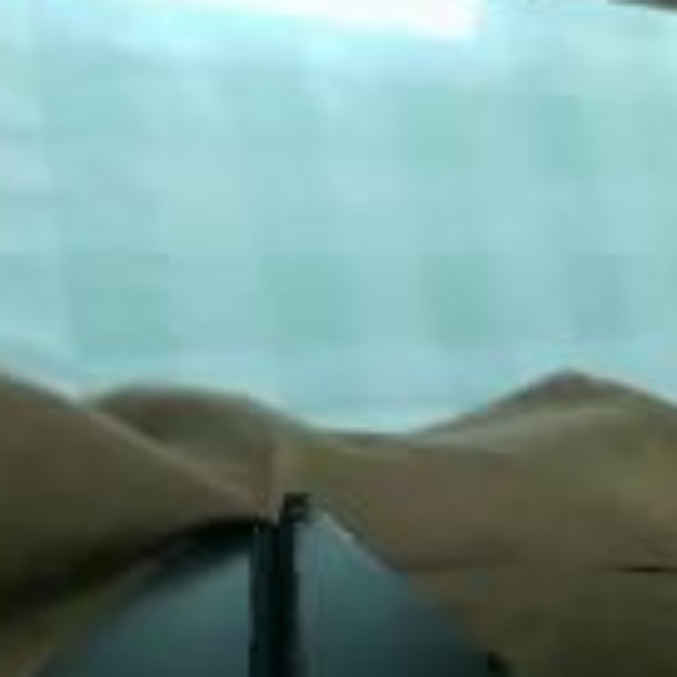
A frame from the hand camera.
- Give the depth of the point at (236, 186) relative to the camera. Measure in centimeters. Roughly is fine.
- Around 46 cm.
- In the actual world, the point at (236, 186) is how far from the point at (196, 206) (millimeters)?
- My estimate is 21 mm.
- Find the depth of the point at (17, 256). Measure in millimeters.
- Estimated at 400 mm.
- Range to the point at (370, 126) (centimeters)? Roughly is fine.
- Approximately 51 cm.
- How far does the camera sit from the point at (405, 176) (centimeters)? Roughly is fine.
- It's roughly 51 cm from the lens.
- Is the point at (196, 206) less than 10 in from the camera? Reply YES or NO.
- NO
